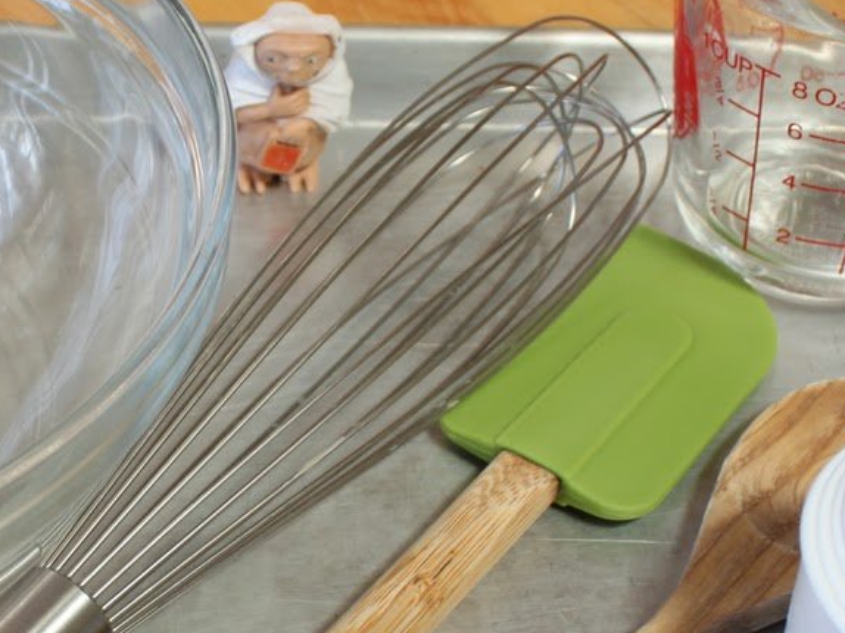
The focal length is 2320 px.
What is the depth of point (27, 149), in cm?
55.2
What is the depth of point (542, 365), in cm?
51.9
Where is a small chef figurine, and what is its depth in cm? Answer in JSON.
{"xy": [287, 94], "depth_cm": 57.4}
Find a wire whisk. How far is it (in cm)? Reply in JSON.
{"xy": [233, 449], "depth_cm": 51.3}
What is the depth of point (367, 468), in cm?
50.9
